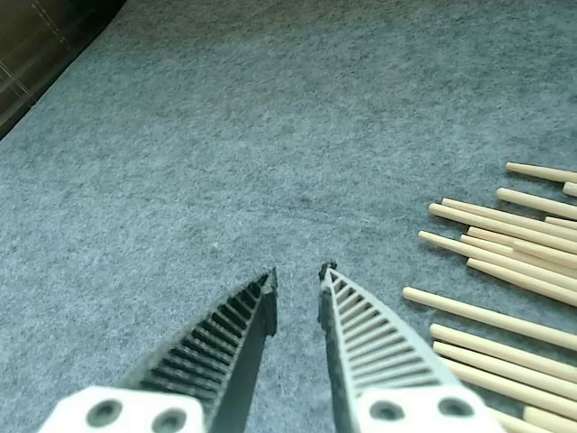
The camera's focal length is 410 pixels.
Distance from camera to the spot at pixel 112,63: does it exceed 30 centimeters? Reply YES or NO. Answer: YES
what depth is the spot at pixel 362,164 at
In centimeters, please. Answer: 24.3 centimeters
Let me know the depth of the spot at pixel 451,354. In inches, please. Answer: 6.5 inches
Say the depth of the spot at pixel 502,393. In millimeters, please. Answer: 154 millimeters
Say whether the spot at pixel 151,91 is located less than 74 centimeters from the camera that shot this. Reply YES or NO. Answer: YES
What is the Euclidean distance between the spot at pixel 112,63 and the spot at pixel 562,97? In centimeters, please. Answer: 41.2 centimeters
